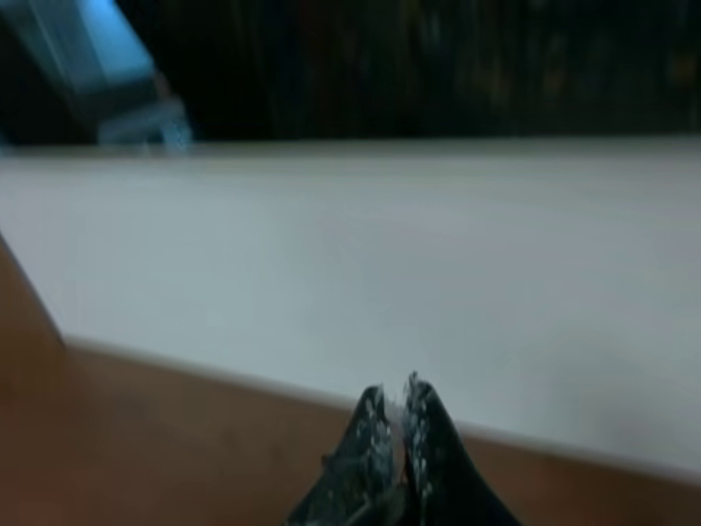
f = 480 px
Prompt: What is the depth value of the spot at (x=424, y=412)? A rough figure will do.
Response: Maybe 8 cm.

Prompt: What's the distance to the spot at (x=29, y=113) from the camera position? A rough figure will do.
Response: The camera is 85 cm from the spot at (x=29, y=113).

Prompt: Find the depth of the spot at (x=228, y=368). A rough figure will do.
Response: Looks like 81 cm.

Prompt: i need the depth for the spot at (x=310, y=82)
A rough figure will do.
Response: I'd say 60 cm.

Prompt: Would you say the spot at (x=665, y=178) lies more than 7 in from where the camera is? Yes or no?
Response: Yes.

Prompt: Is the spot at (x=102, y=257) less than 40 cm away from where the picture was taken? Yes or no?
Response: No.

